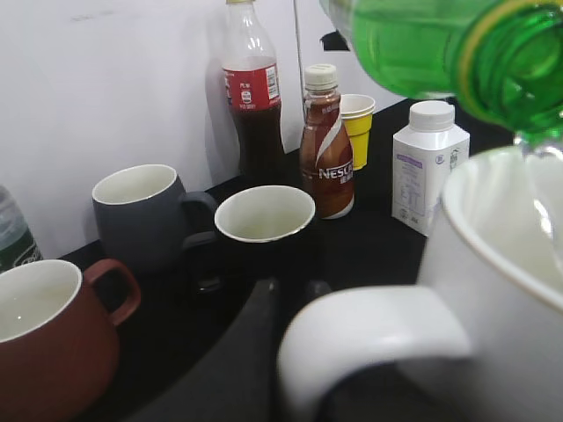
Give me the depth of the cola bottle at column 255, row 96. Answer in millimeters. Just the number.
=> 455
Measure the straight-line distance from the cola bottle at column 255, row 96 to the surface at column 143, row 158. Answer in millimeters. Just the number.
=> 139
Can you see whether the surface at column 143, row 158 or the surface at column 317, row 236 is farther from the camera?
=> surface at column 143, row 158
Tell me the distance between the surface at column 325, row 245 and the surface at column 185, row 170. Answer in millimeters. Just the number.
=> 198
Is the distance from the camera to the surface at column 185, row 170 smaller than the distance from the camera to the surface at column 325, row 245? Answer yes or no.
=> no
The surface at column 310, row 28 is how far from the camera? Answer in millimeters. Just the number.
=> 558
